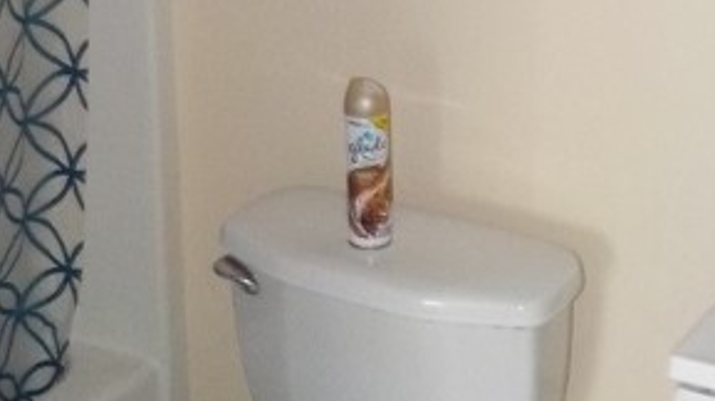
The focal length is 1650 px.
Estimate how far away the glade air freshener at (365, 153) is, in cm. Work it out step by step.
Opposite edges: (366, 77), (370, 249)
Physical size ~ 21.1 cm
Apparent size = sqrt((370 - 366)**2 + (249 - 77)**2) = 172 px
Depth = focal length * physical size / apparent size = 1650 * 21.1 / 172 = 202.4 cm
